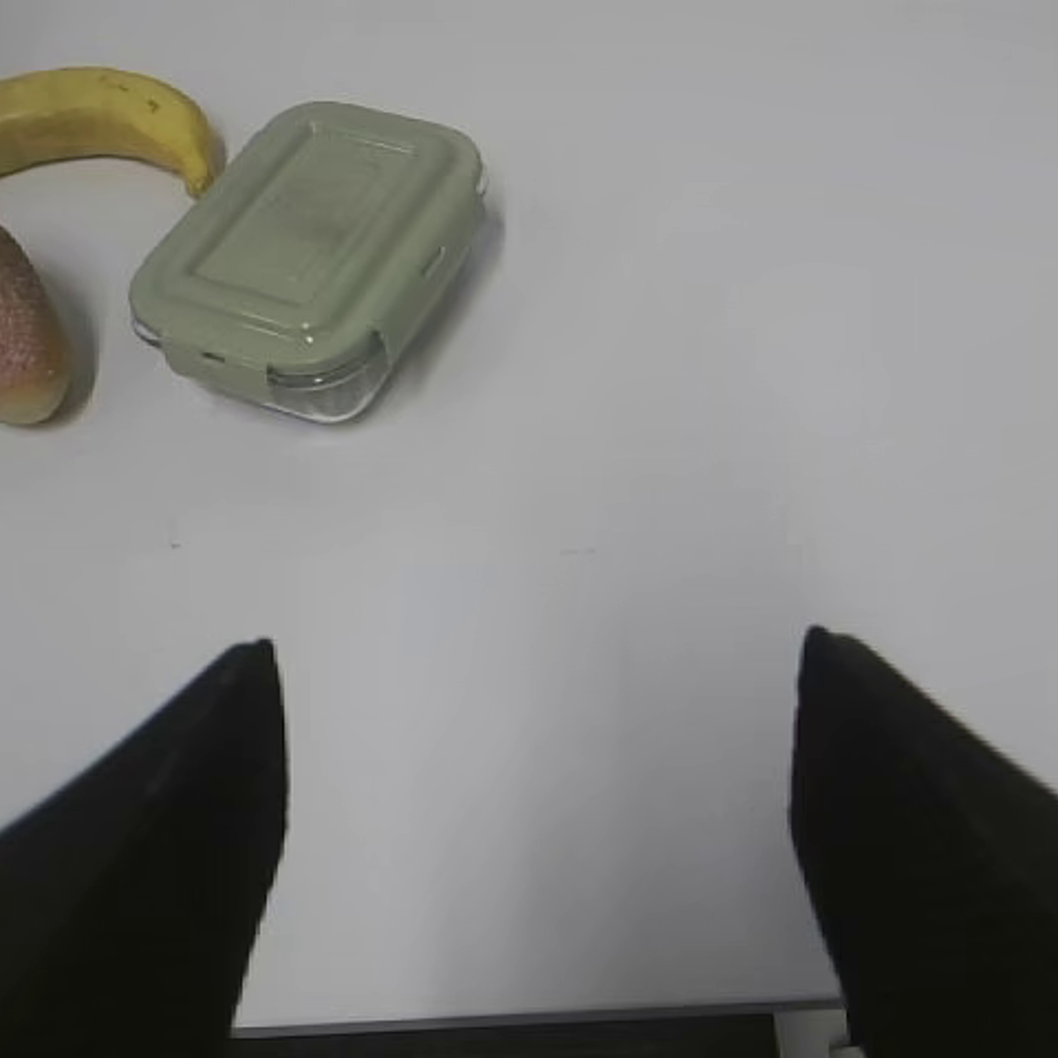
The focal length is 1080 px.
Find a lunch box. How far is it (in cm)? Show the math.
Location: (311, 252)
Edges: (216, 183), (427, 324)
Span in the image = √((427 - 216)² + (324 - 183)²) = 254 px
Actual span ≈ 10.2 cm
Distance = focal length · actual span / span in the image = 1080 · 10.2 / 254 = 43.4 cm
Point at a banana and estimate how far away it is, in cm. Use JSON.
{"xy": [25, 131], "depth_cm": 51.6}
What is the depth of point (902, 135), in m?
0.512
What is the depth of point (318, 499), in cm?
41.2
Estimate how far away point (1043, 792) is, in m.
0.088
